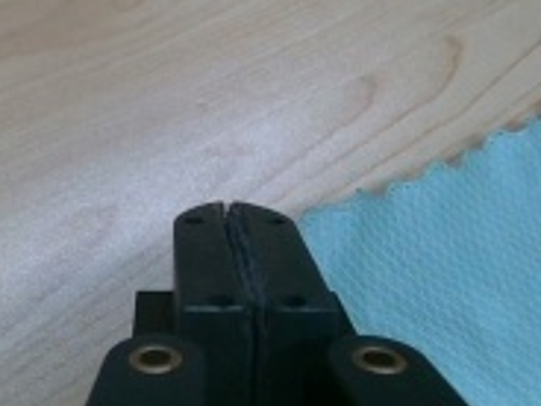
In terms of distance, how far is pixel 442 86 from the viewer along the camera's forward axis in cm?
19.3

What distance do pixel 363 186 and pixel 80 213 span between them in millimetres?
73

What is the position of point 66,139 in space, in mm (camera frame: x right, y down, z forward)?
(-51, -16, 154)

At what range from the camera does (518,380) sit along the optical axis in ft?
0.522

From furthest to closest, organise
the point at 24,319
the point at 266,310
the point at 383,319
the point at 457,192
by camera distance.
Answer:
the point at 457,192
the point at 383,319
the point at 24,319
the point at 266,310

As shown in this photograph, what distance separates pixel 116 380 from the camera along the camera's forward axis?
6.8cm

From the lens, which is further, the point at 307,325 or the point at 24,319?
the point at 24,319

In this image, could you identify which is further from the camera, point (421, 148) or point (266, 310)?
point (421, 148)

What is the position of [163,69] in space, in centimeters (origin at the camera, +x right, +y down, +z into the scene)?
(-2.9, -3.6, 17.1)

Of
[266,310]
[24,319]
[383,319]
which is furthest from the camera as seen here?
[383,319]

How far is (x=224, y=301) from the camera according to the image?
0.084 meters

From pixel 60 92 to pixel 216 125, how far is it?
0.041 m

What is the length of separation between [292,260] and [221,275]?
0.011m

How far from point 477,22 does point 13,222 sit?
151 millimetres

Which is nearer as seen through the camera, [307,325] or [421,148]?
[307,325]

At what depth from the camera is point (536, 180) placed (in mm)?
187

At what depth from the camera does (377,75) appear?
189 millimetres

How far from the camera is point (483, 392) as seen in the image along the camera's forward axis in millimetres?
155

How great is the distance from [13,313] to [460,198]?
0.117 metres

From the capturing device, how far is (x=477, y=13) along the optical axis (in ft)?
0.690

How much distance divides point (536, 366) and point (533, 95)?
0.081 meters

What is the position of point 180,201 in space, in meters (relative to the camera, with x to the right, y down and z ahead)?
(-0.022, 0.000, 0.155)

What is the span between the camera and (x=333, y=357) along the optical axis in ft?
0.249
